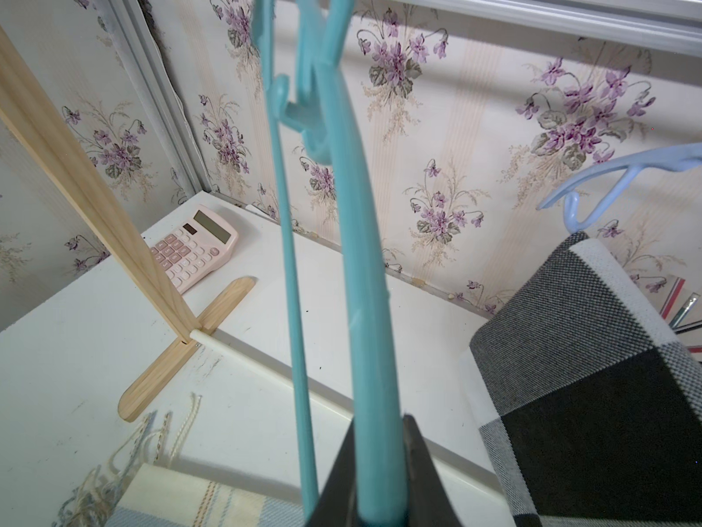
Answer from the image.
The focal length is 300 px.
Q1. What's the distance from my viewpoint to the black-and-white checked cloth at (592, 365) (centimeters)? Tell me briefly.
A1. From the viewpoint of this photo, the black-and-white checked cloth at (592, 365) is 18.7 centimeters away.

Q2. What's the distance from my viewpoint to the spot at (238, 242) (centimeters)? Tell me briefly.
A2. From the viewpoint of this photo, the spot at (238, 242) is 57.2 centimeters away.

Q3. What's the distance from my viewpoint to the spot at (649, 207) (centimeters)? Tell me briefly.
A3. From the viewpoint of this photo, the spot at (649, 207) is 29.8 centimeters away.

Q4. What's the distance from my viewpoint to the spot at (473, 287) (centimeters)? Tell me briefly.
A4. From the viewpoint of this photo, the spot at (473, 287) is 48.7 centimeters away.

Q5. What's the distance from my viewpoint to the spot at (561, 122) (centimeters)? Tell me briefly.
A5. From the viewpoint of this photo, the spot at (561, 122) is 29.8 centimeters away.

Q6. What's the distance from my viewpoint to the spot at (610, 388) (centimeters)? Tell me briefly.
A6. From the viewpoint of this photo, the spot at (610, 388) is 17.7 centimeters away.

